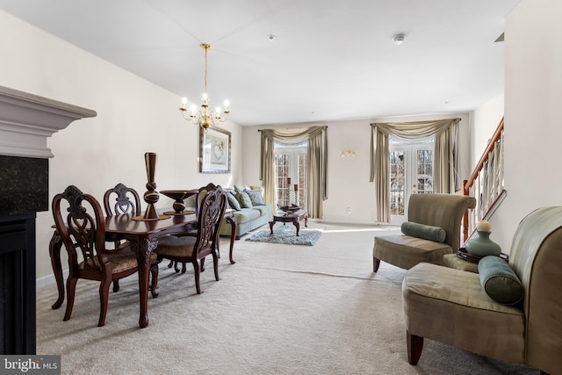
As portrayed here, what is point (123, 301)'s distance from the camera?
2311mm

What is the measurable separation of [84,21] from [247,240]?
11.2 feet

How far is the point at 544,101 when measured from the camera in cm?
195

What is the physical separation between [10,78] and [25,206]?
2.51 metres

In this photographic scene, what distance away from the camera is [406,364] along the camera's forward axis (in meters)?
1.54

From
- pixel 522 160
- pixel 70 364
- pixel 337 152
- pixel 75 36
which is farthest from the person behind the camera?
pixel 337 152

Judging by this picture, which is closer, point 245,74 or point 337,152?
point 245,74

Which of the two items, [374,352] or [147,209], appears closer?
[374,352]

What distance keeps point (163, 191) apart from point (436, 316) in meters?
2.56

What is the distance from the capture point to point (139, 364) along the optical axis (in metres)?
1.54

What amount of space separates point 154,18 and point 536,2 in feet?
10.1

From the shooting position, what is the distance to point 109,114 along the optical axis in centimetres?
335

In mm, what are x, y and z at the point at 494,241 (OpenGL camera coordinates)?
(1995, -500, -2525)

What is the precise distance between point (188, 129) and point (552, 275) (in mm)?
4939

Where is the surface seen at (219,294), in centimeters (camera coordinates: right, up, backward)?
(-56, -98, -247)

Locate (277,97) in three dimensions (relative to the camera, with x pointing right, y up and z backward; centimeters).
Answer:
(-5, 159, -480)

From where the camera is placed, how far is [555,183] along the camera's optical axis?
6.10 feet

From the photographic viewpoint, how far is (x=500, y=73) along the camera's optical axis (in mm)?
3684

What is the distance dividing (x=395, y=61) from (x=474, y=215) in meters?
2.12

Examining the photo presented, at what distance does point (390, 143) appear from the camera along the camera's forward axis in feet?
20.3

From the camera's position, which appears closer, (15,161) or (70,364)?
(15,161)

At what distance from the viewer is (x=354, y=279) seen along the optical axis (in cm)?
284

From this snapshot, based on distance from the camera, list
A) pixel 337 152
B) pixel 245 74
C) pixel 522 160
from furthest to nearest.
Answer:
pixel 337 152 > pixel 245 74 > pixel 522 160
